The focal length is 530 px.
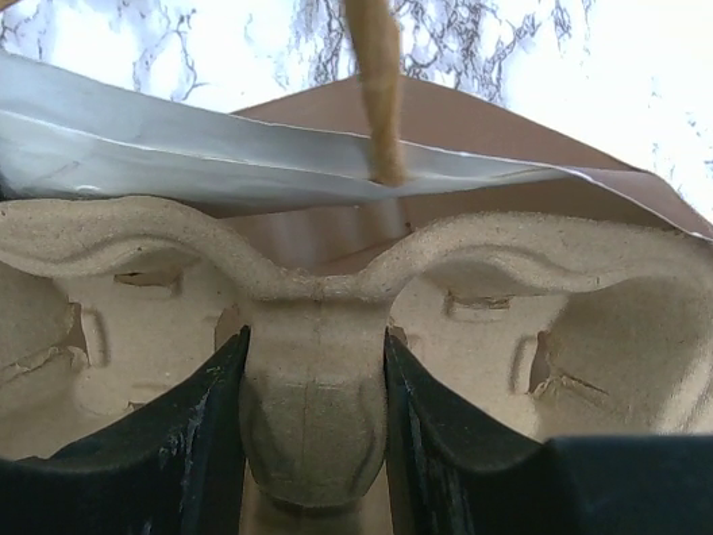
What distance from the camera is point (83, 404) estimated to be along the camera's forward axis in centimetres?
16.3

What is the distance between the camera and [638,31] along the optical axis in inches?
16.28

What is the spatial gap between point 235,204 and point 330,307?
0.030m

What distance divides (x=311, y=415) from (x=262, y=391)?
12 millimetres

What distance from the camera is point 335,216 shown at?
25.9 cm

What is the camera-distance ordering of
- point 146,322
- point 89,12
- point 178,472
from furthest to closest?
point 89,12, point 146,322, point 178,472

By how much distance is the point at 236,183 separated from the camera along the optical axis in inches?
4.15

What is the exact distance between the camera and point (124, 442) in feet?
0.251

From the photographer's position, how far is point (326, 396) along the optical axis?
113 mm

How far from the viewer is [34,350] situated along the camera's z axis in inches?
5.82

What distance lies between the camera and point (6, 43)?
1.145ft

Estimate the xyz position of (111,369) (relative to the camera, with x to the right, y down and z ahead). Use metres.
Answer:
(-0.079, 0.033, 0.166)

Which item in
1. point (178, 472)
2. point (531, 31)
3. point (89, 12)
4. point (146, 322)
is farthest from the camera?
point (531, 31)

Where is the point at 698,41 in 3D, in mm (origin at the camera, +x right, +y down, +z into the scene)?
(266, -176, 420)

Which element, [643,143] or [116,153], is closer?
[116,153]

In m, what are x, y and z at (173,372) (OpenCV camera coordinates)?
(-0.058, 0.033, 0.165)

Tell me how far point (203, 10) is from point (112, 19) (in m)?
0.062

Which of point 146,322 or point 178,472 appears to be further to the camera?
point 146,322

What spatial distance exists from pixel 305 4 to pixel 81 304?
30.2 centimetres

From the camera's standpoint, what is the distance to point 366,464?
0.118 metres

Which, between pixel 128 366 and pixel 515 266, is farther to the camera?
pixel 128 366

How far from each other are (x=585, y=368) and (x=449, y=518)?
0.393 feet

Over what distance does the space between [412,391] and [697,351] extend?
0.077m
